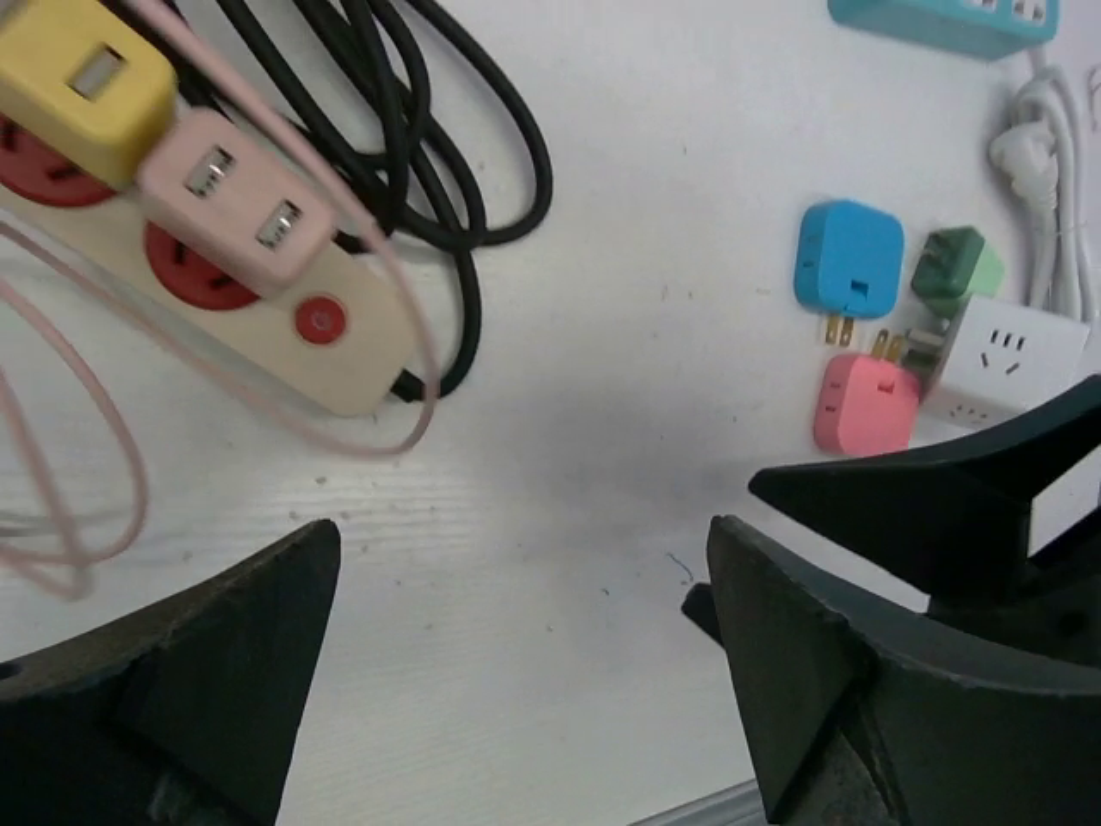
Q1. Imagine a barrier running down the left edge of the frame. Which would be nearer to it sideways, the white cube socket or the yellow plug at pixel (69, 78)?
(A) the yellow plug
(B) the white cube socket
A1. A

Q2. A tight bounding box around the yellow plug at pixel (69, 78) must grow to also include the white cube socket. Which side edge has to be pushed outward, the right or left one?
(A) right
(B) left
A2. A

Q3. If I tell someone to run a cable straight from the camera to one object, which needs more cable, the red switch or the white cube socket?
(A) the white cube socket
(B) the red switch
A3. A

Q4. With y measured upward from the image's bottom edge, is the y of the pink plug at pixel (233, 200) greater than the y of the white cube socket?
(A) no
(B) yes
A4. B

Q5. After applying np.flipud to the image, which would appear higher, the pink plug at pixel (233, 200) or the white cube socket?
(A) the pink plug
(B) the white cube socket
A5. B

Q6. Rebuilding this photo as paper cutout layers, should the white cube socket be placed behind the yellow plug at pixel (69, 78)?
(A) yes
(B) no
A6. A

